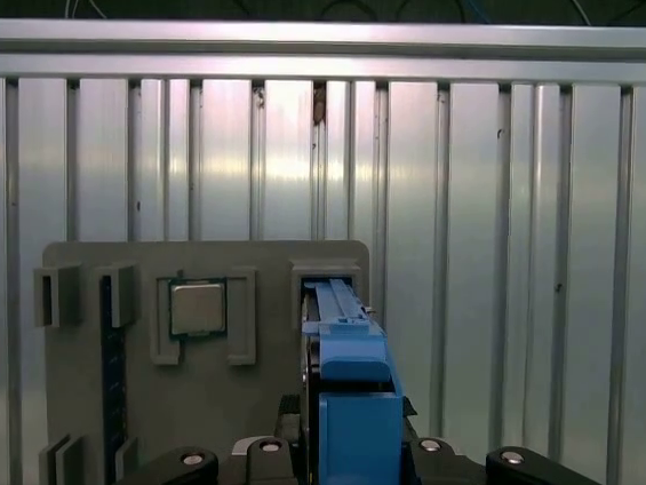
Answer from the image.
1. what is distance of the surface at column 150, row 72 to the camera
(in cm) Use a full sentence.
The surface at column 150, row 72 lies at roughly 29 cm from the camera.
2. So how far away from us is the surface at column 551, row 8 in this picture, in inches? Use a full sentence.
The camera sees the surface at column 551, row 8 at a depth of 44 in.
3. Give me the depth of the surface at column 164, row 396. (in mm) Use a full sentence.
The estimated depth of the surface at column 164, row 396 from the camera is 286 mm.
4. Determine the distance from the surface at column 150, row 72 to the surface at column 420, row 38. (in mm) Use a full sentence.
The actual distance between the surface at column 150, row 72 and the surface at column 420, row 38 is close to 175 mm.
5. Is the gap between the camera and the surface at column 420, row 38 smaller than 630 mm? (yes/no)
Yes
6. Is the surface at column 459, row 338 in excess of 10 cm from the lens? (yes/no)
Yes
